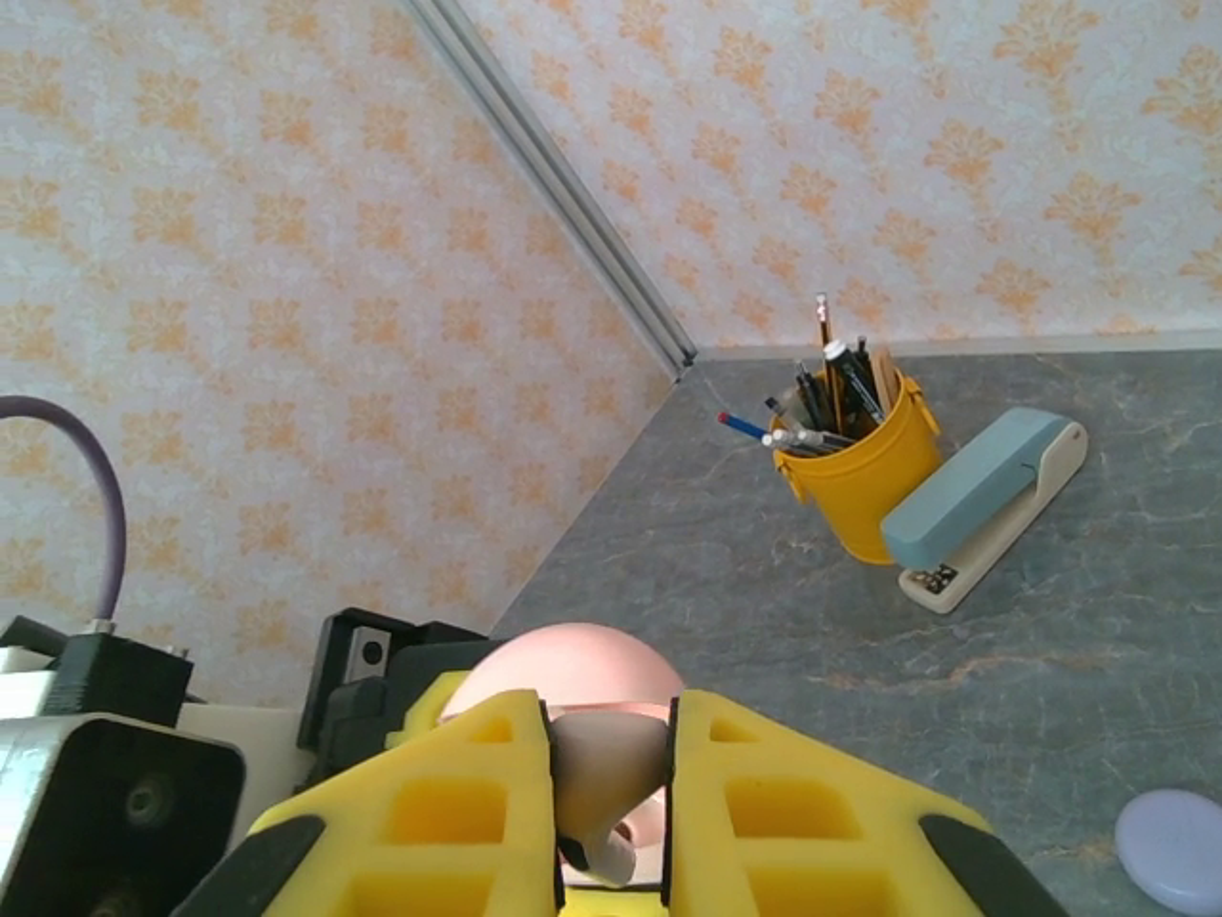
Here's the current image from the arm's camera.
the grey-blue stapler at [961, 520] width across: 6.7 cm.
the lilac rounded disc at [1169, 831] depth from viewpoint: 31.9 cm.
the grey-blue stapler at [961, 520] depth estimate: 45.6 cm.
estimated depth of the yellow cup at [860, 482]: 47.8 cm.
